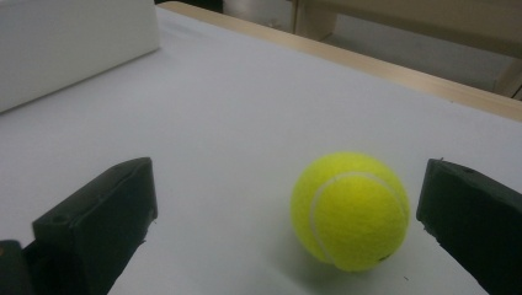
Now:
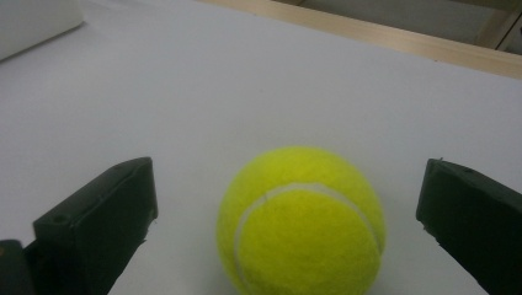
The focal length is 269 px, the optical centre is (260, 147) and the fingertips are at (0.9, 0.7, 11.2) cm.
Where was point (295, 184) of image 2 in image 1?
[354, 172]
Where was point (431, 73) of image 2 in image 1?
[447, 111]
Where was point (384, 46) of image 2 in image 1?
[408, 86]
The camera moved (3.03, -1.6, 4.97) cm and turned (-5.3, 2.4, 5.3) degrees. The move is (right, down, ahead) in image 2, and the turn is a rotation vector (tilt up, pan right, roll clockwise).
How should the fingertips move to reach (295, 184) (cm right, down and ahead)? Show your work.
In image 1: (354, 172)
Lens distortion: small
Corrected for the turn = (354, 172) rotated by (5.3, -2.4, -5.3) degrees = (342, 139)
Shift in x = 342 - 295 = 47 px
Pixels from centre = 342 - 260 = 82 px
Depth = (focal length * move right - pixels from centre * move ahead) / shift = (269 * 3.03 - 82 * 4.97) / 47 = (815.07 - 407.54) / 47 = 407.53 / 47 = 8.7 cm
Right of the camera = (x - centre x) * depth / focal length = (295 - 260) * 8.7 / 269 = 1.1 cm
Down from the camera = (y - centre y) * depth / focal length = (184 - 147) * 8.7 / 269 = 1.2 cm
Offset = (right, down, depth) - fingertips = (1.1, 1.2, 8.7) - (0.9, 0.7, 11.2) = (0.2, 0.5, -2.5) cm
Would closing now pinch that exact spot? maybe
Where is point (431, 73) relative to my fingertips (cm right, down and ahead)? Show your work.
In image 1: (447, 111)
Lens distortion: small
Corrected for the turn = (447, 111) rotated by (5.3, -2.4, -5.3) degrees = (429, 70)
Shift in y = 70 - 73 = -3 px, too small to triangulate
Estimated depth ≈ 24.1 cm
Right of the camera ≈ 15.5 cm
Down from the camera ≈ -6.7 cm
Offset = (right, down, depth) - fingertips = (15.5, -6.7, 24.1) - (0.9, 0.7, 11.2) = (14.6, -7.4, 12.9) cm
Would closing now pinch that exact spot? no
